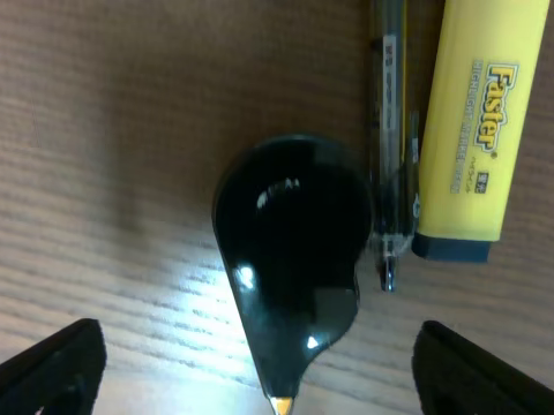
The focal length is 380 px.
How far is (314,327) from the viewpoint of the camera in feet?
0.371

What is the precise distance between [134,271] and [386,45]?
10.5 centimetres

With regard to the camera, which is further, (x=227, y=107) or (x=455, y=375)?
(x=227, y=107)

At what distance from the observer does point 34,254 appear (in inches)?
4.89

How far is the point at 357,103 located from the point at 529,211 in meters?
0.066

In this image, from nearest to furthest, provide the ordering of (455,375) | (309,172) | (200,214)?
1. (455,375)
2. (309,172)
3. (200,214)

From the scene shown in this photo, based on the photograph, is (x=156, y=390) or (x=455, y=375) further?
(x=156, y=390)

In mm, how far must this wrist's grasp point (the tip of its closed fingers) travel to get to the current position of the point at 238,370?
49

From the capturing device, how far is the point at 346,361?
0.136m

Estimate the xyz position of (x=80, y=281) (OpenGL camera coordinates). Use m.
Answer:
(-0.069, -0.026, -0.127)

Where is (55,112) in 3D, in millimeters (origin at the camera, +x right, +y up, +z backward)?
(-70, 30, -114)

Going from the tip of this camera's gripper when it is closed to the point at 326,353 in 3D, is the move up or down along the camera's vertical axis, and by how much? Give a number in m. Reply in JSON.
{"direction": "down", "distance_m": 0.018}

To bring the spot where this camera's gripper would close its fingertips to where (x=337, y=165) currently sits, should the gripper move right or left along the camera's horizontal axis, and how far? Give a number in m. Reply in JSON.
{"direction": "right", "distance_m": 0.022}

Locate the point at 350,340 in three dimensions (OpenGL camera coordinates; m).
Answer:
(0.026, -0.047, -0.134)

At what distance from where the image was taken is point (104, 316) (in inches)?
5.12

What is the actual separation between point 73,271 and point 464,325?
0.450ft

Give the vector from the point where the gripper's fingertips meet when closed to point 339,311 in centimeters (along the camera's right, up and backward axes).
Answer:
(2.5, 0.3, -1.7)

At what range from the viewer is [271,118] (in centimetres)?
11.5

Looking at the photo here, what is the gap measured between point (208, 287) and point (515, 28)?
0.116 m

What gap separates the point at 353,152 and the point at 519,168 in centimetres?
5.2

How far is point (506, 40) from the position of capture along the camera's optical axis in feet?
0.323

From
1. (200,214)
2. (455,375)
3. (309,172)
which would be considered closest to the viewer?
(455,375)

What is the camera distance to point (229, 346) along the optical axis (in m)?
0.133

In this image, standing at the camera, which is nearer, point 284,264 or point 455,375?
point 455,375

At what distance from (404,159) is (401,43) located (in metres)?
0.031

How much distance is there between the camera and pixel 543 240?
4.97 inches

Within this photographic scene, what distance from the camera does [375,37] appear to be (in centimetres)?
10.4
